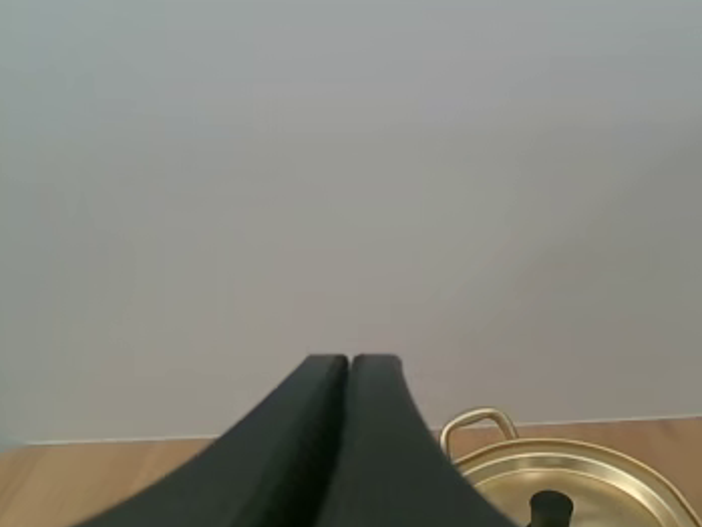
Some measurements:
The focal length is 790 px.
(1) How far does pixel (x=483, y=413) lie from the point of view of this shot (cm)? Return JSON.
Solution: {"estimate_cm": 50.8}
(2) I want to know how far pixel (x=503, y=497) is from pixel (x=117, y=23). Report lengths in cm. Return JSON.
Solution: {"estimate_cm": 38.4}
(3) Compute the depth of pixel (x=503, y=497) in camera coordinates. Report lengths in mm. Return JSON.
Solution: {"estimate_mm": 464}
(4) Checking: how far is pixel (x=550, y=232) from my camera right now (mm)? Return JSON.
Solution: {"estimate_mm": 561}
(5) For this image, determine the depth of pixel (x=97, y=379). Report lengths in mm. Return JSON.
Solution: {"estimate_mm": 648}
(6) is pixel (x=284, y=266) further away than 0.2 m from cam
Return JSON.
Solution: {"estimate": true}
